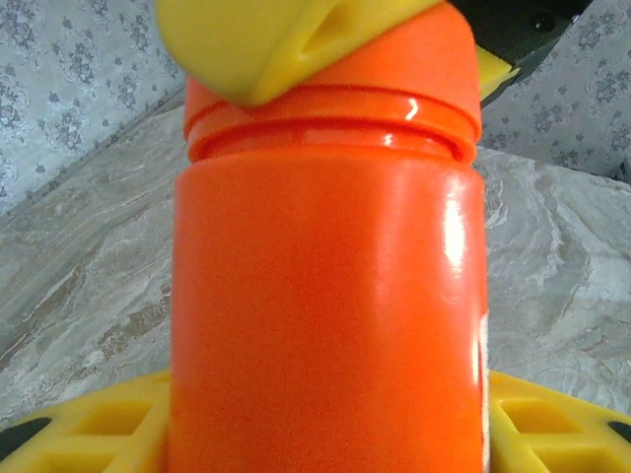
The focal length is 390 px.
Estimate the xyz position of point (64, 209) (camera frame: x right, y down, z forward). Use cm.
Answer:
(-29.7, -3.2, 44.6)

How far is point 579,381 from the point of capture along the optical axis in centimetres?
34.5

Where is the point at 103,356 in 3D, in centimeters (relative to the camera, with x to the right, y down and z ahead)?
(-18.7, 10.3, 33.0)

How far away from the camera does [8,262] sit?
38.9cm

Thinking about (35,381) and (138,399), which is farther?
(35,381)

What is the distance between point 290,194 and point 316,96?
0.039 feet

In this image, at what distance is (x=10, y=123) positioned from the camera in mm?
419

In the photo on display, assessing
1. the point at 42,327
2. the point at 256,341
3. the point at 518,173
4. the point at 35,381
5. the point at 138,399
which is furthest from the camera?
the point at 518,173

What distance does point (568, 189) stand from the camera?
0.538m

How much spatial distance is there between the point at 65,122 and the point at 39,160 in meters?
0.058

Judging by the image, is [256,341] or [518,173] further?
[518,173]

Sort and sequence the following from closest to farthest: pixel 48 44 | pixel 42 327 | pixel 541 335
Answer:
1. pixel 42 327
2. pixel 541 335
3. pixel 48 44

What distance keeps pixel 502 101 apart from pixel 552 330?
0.393 metres

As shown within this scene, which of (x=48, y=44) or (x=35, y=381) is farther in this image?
(x=48, y=44)

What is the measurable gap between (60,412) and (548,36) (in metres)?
0.135

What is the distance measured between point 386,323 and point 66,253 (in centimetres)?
45.0

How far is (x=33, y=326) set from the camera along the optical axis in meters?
0.344

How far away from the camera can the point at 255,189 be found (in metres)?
0.047

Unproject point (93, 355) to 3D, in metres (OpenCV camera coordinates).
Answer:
(-0.196, 0.102, 0.330)

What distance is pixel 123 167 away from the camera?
505 millimetres

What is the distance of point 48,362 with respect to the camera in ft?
1.061

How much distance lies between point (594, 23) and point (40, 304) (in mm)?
732

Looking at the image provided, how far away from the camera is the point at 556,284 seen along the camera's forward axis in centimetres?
42.0
